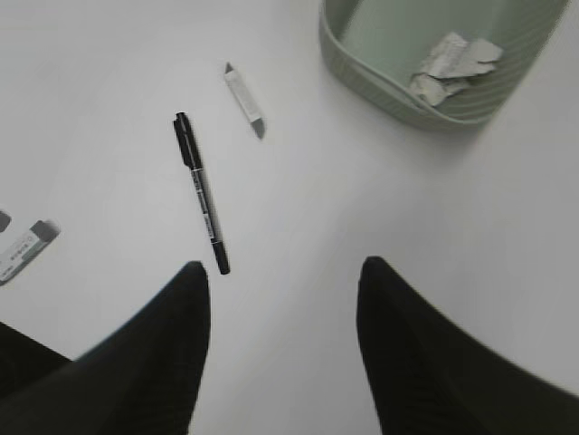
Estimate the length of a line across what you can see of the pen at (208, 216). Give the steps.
Physical size: about 13.6 cm
Endpoints: (178, 114), (226, 273)
Size in the image = sqrt((226 - 178)^2 + (273 - 114)^2) = 166 px
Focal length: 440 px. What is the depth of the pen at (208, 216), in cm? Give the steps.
Distance = focal length * physical size / size in the image = 440 * 13.6 / 166 = 36.0 cm
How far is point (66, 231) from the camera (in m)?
0.362
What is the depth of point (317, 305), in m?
0.376
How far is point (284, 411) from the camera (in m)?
0.376
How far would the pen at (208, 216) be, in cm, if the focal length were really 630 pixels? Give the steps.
Distance = focal length * physical size / size in the image = 630 * 13.6 / 166 = 51.6 cm
